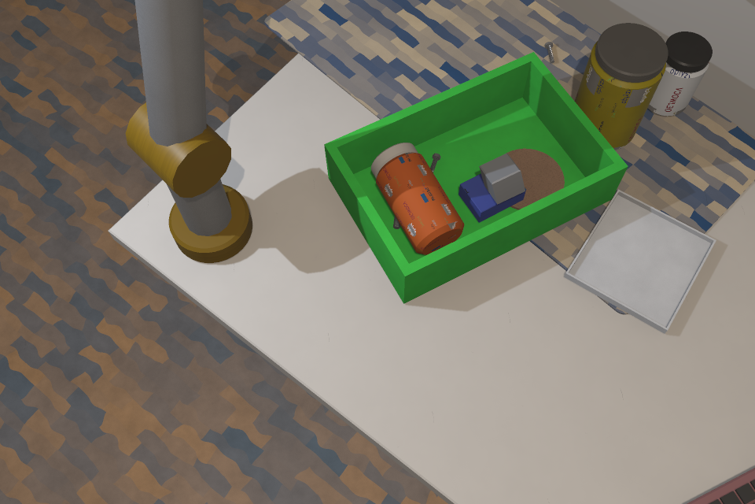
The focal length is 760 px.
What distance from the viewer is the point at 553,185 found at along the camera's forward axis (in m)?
0.967

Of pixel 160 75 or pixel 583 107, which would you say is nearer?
pixel 160 75

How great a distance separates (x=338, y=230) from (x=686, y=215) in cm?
43.4

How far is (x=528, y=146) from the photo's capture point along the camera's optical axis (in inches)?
39.33

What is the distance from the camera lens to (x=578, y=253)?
0.917 metres

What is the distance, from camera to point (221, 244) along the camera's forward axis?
2.971 ft

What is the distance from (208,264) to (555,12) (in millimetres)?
617

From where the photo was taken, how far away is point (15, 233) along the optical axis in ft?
6.608

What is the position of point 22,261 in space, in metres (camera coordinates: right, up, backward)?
(-0.919, -0.023, -1.976)

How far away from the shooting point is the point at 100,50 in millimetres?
2300

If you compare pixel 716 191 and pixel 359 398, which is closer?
pixel 359 398

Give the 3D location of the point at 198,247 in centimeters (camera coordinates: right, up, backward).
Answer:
(-21.2, 0.5, -90.4)

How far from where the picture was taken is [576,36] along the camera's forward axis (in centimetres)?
108.9

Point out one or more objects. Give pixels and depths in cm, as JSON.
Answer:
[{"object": "jar", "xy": [621, 79], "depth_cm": 87.8}, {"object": "block", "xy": [502, 178], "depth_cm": 88.6}]

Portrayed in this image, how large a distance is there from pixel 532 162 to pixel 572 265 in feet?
0.499

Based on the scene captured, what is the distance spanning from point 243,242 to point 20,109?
1590mm

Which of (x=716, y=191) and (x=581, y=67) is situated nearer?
(x=716, y=191)

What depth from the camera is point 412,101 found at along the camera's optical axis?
40.91 inches
